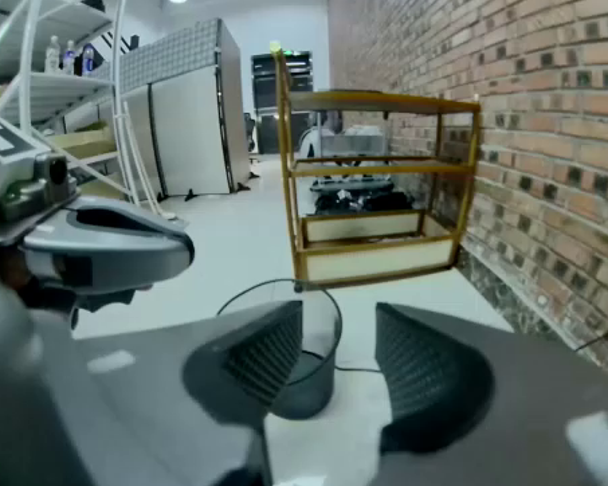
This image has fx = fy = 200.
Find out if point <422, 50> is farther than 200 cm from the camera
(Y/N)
N
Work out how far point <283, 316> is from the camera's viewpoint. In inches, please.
~4.2 in
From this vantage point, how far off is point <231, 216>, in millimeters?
~1530 mm
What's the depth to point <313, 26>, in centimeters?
~333.3 cm
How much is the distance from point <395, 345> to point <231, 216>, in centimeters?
~157.1 cm
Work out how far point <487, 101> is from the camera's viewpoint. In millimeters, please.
~409 mm
